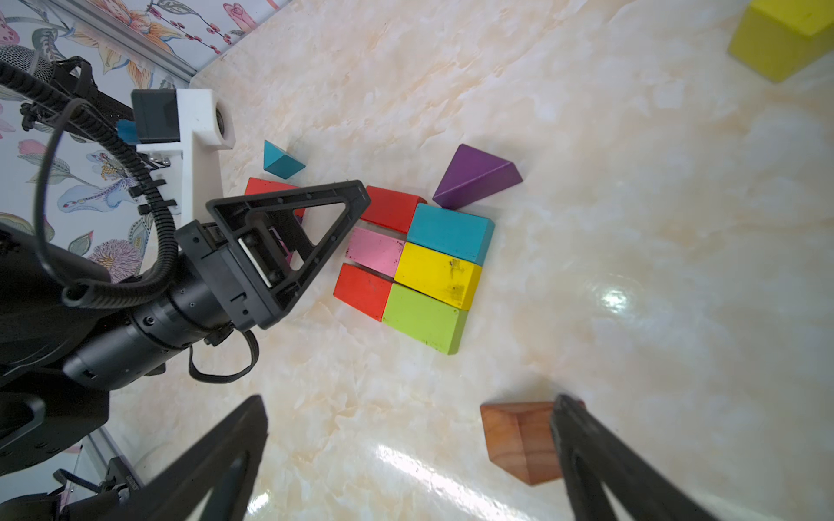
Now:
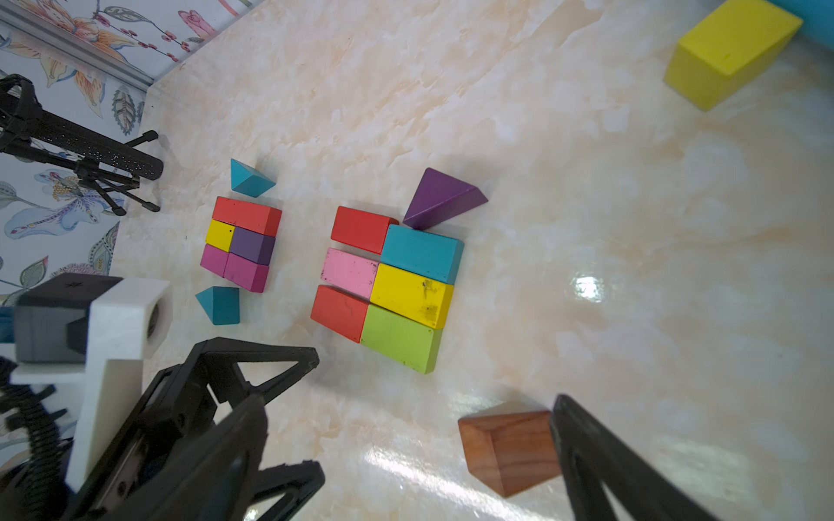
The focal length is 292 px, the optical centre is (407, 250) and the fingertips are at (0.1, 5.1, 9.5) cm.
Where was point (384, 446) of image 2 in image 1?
[400, 428]
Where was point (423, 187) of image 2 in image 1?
[455, 164]
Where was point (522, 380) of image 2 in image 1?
[552, 367]
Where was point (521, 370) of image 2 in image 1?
[552, 357]
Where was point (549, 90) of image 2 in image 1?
[594, 67]
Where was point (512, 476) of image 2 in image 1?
[539, 464]
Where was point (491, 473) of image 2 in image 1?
[516, 459]
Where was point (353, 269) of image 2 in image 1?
[378, 248]
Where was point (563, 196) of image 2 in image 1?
[605, 177]
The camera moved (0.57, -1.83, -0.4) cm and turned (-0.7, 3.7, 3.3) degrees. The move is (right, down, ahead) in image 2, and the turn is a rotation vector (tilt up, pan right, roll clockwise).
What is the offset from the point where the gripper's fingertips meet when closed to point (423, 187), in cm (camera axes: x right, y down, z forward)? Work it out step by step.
Same point in image 1: (455, 164)
Lens distortion: small
With the camera's turn undone = (455, 164) rotated by (0.7, -3.7, -3.3) degrees = (431, 159)
Shift in y = 159 − 187 = -28 px
Pixels from centre = 159 − 250 = -91 px
Depth = (focal length × move down − pixels from centre × move ahead) ÷ shift = (292 × (-1.83) − (-91) × (-0.4)) ÷ (-28) = (-534.36 − 36.4) ÷ (-28) = -570.76 ÷ (-28) = 20.4 cm
Right of the camera ≈ 1.1 cm
Down from the camera ≈ -4.1 cm
From the fingertips = (right, down, depth) − fingertips = (1.1, -4.1, 20.4) − (0.1, 5.1, 9.5) = (1.0, -9.2, 10.9) cm
Between the fingers? no
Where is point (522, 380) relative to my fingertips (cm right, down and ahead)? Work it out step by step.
Same point in image 1: (552, 367)
Lens distortion: small
With the camera's turn undone = (552, 367) rotated by (0.7, -3.7, -3.3) degrees = (535, 352)
Shift in y = 352 − 380 = -28 px
Pixels from centre = 352 − 250 = 102 px
Depth = (focal length × move down − pixels from centre × move ahead) ÷ shift = (292 × (-1.83) − 102 × (-0.4)) ÷ (-28) = (-534.36 − (-40.8)) ÷ (-28) = -493.56 ÷ (-28) = 17.6 cm
Right of the camera ≈ 7.0 cm
Down from the camera ≈ 7.3 cm
From the fingertips = (right, down, depth) − fingertips = (7.0, 7.3, 17.6) − (0.1, 5.1, 9.5) = (6.9, 2.2, 8.1) cm
Between the fingers? no
